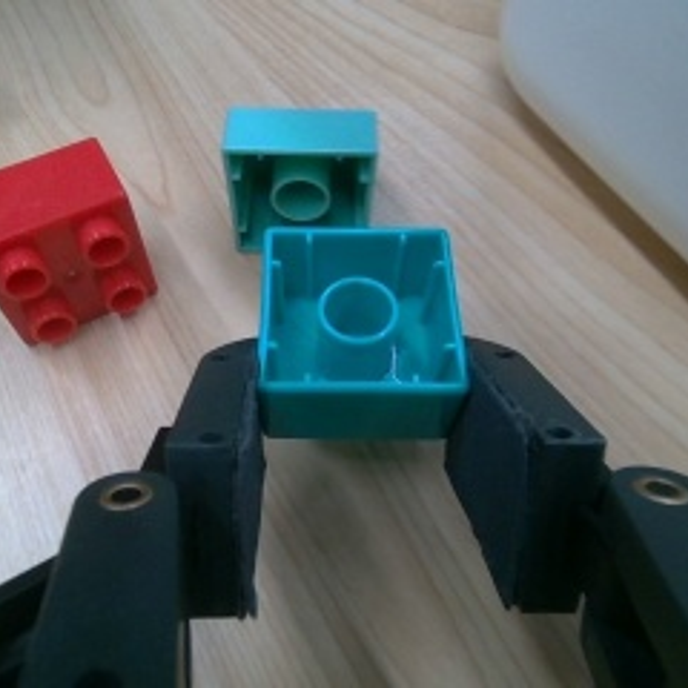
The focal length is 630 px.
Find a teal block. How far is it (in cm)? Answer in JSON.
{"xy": [362, 351], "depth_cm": 9.0}
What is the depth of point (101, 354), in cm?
13.5
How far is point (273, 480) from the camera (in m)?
0.12
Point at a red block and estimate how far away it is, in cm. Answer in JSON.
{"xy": [38, 213], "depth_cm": 11.5}
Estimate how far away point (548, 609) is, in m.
0.08
